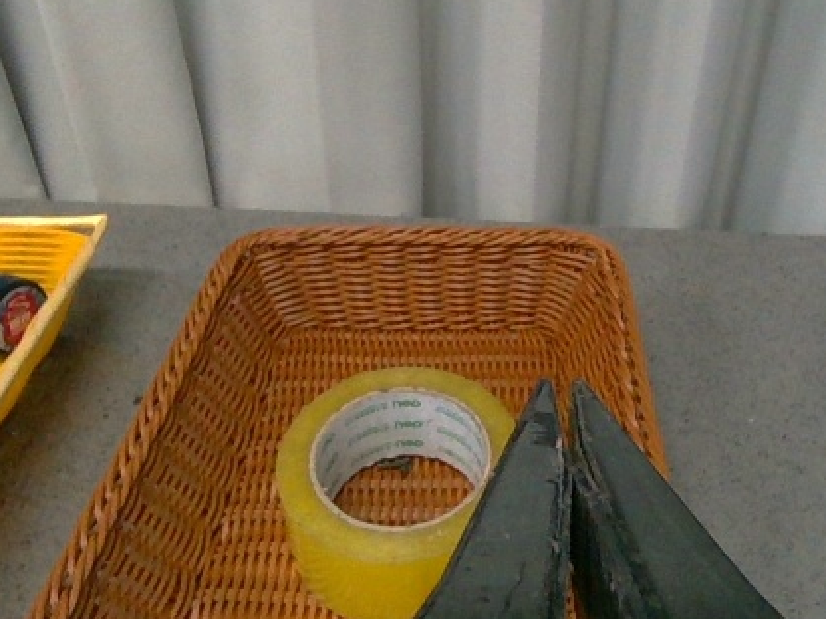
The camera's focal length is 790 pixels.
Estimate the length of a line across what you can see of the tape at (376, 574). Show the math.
True size: about 11.3 cm
Edge pixels: (317, 595), (430, 370)
Size in pixels = sqrt((430 - 317)^2 + (595 - 370)^2) = 252 px
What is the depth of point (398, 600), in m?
0.320
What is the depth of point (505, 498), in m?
0.075
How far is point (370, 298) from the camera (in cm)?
50.5
